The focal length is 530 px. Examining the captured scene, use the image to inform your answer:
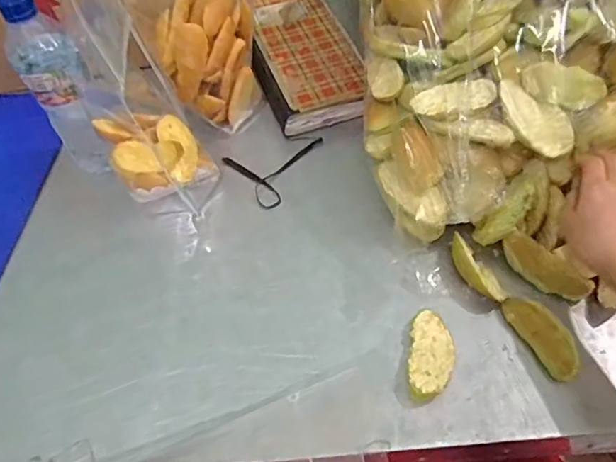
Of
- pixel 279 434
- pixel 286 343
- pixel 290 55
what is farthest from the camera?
pixel 290 55

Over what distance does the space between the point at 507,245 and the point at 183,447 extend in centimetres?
36.9

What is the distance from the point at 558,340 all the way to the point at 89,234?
0.51m

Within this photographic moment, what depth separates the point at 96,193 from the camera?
2.131 feet

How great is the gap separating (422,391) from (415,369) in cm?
2.2

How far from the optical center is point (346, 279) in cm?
56.2

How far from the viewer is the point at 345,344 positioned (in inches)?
20.58

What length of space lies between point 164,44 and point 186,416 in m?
0.39

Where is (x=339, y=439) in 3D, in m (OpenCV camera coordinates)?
(0.028, 0.186, 0.475)

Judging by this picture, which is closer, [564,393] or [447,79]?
[564,393]

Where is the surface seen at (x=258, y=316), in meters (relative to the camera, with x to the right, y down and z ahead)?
(-0.051, 0.089, 0.555)

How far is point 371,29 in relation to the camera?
0.59 meters

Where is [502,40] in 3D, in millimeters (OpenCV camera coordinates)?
(207, -202, 558)

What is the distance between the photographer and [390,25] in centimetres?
57.7

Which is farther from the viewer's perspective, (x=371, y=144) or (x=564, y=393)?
(x=371, y=144)

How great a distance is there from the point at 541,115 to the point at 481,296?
19.1 centimetres

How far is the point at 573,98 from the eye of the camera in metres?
0.54

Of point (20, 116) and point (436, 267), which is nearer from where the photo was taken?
point (436, 267)

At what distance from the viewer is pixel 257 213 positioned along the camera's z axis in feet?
2.04

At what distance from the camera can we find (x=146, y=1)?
57.7 centimetres

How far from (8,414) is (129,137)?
0.29 m

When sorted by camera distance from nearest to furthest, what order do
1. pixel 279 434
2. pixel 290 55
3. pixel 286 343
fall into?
pixel 279 434, pixel 286 343, pixel 290 55

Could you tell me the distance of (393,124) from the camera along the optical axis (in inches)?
21.77
